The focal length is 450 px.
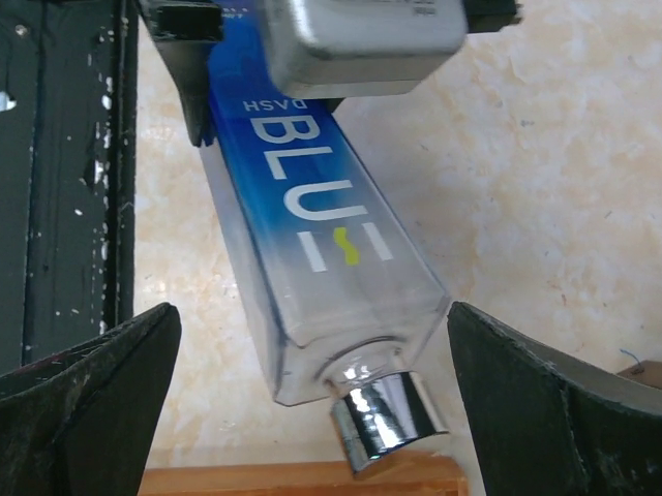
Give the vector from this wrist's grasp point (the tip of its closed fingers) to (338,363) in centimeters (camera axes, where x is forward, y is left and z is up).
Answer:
(0.2, -0.8, -1.7)

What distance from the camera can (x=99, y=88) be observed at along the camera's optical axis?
0.37 metres

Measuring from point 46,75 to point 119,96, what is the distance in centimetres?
6.8

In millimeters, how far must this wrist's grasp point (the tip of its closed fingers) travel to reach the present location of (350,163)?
70

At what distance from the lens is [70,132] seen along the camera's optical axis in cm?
36.4

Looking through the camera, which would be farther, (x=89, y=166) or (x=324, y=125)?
(x=89, y=166)

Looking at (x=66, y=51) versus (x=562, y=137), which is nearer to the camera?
(x=562, y=137)

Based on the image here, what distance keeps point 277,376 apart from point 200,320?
194 millimetres

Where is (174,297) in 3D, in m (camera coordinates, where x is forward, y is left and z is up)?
(0.338, 0.119, -0.037)

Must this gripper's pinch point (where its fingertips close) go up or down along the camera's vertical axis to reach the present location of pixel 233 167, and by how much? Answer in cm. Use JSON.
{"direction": "up", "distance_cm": 5.4}

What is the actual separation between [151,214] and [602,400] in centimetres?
33.9

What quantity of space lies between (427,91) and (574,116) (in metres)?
0.11

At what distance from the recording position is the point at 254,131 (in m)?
0.19

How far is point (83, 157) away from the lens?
0.36 meters

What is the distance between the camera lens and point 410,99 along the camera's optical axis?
1.163 feet

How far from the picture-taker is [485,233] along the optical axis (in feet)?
1.09

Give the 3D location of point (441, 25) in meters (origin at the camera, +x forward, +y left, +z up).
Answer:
(0.097, -0.024, 0.048)

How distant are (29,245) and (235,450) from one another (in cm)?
22.7

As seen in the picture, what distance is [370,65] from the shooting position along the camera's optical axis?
0.322ft

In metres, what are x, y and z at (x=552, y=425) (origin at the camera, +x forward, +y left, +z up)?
(0.083, -0.041, -0.033)

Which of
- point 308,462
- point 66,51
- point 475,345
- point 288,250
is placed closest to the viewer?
point 475,345

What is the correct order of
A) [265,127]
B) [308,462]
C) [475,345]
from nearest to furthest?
[475,345] → [265,127] → [308,462]

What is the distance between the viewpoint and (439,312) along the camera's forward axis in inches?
6.10

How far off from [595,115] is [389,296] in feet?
0.96

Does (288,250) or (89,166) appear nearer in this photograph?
(288,250)

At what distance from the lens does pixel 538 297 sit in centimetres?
32.3

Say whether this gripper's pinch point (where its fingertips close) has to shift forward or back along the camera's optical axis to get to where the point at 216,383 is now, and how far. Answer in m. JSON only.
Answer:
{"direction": "forward", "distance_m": 0.177}
